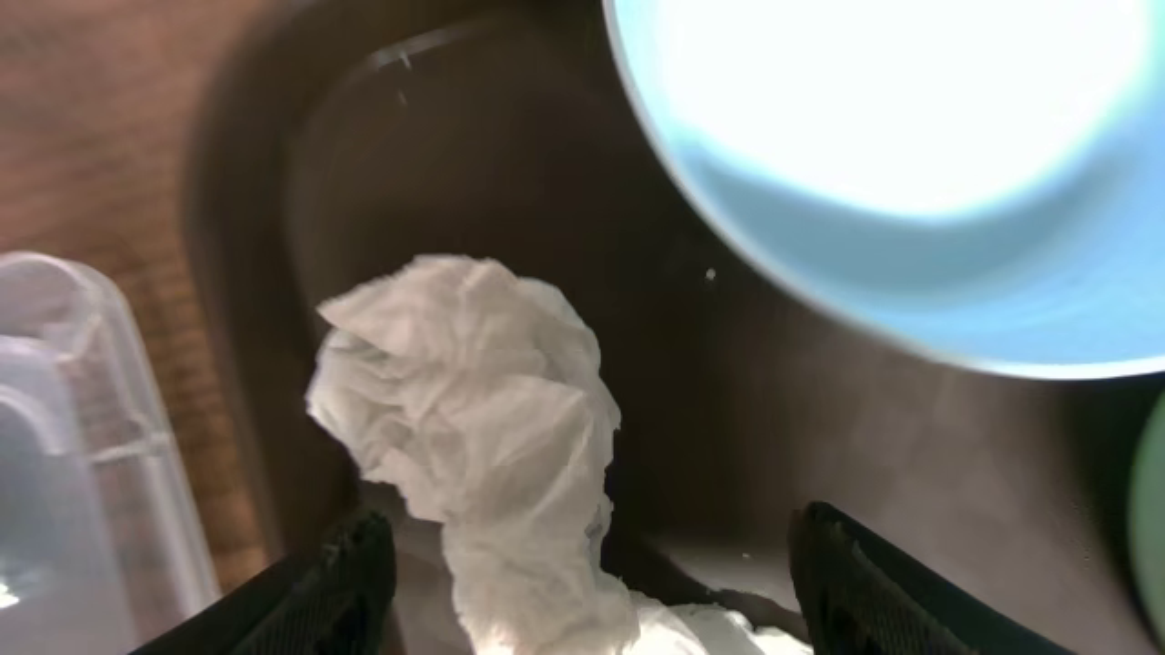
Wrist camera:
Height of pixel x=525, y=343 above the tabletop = 2.4cm
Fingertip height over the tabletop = 2.4cm
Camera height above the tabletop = 12.2cm
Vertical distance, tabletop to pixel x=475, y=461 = 2.3cm
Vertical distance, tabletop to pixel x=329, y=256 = 0.0cm
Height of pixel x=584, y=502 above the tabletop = 2.2cm
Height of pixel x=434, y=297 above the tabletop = 2.5cm
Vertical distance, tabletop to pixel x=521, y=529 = 2.1cm
